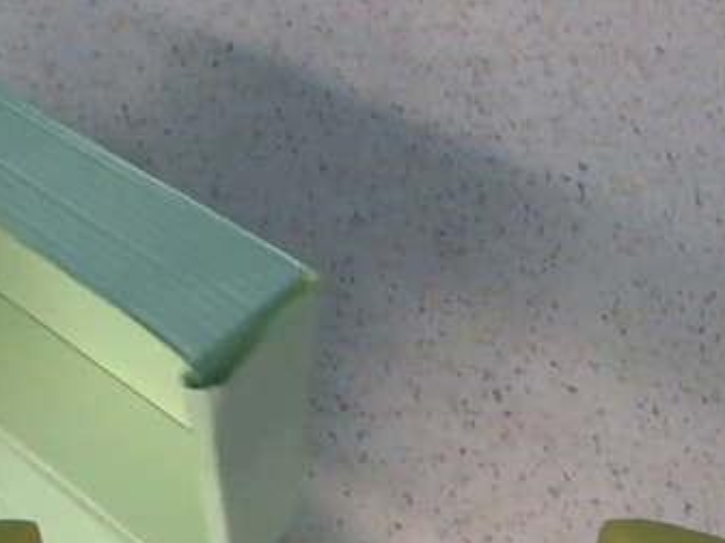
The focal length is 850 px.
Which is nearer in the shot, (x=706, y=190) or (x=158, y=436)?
(x=158, y=436)

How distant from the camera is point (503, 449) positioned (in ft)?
1.056

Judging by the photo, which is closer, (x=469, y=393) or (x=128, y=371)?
(x=128, y=371)

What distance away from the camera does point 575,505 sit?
313mm

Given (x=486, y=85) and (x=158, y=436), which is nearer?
(x=158, y=436)

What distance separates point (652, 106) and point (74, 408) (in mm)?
268

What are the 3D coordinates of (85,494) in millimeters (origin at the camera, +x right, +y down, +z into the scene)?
(-85, 69, 256)

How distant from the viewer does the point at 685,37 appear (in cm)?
38.4

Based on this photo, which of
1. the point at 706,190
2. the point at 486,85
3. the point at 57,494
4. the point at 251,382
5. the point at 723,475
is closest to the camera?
the point at 251,382

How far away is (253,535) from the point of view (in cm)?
22.8

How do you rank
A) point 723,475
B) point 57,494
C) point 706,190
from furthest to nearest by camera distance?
point 706,190 > point 723,475 > point 57,494

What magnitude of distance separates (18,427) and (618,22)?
30.6cm

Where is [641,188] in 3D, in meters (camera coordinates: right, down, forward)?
(0.116, -0.035, 0.358)

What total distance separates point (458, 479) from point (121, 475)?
0.126 metres

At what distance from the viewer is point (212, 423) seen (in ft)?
0.574

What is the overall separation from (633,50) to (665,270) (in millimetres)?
106

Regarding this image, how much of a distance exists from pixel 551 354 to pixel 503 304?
0.087 ft

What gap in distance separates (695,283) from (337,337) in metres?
0.143

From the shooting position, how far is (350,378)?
334 mm

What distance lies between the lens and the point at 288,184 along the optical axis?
1.204ft

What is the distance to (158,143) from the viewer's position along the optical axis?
37.8 centimetres

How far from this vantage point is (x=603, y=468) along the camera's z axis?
0.318 meters

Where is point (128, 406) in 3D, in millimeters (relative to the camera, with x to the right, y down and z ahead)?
(-77, 44, 275)
